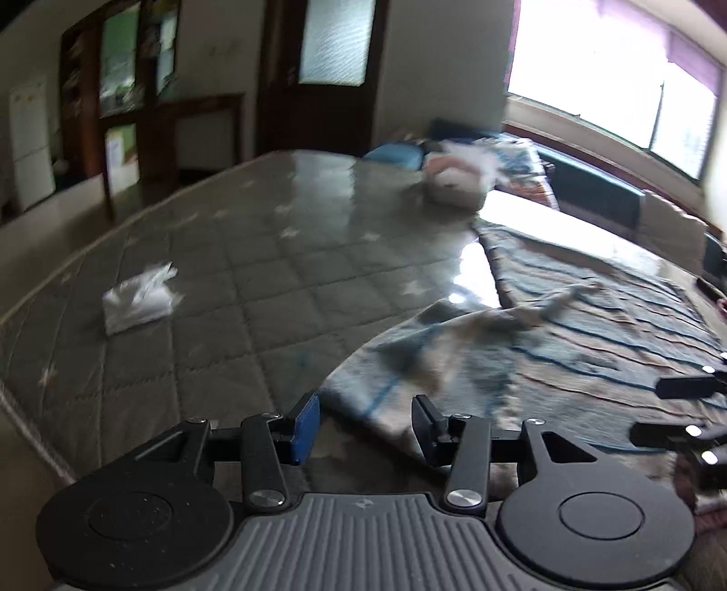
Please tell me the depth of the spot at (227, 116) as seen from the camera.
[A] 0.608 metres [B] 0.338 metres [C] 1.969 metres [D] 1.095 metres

C

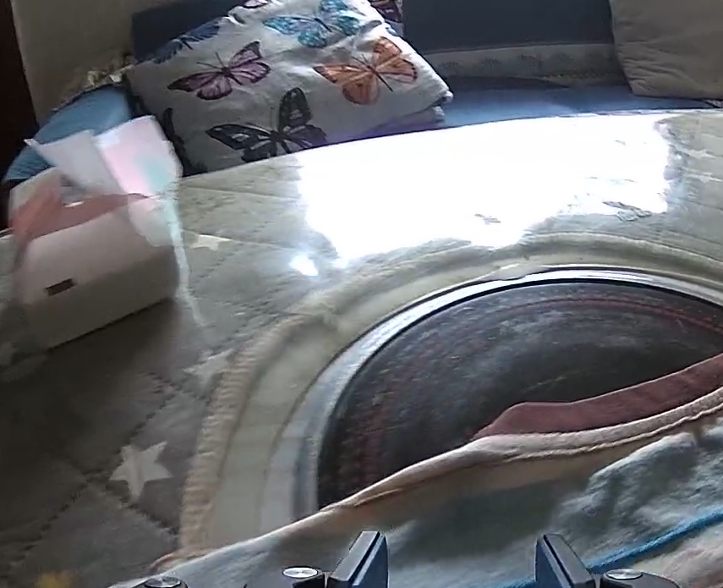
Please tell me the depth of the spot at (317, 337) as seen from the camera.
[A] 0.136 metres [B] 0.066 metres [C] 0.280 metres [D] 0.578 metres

C

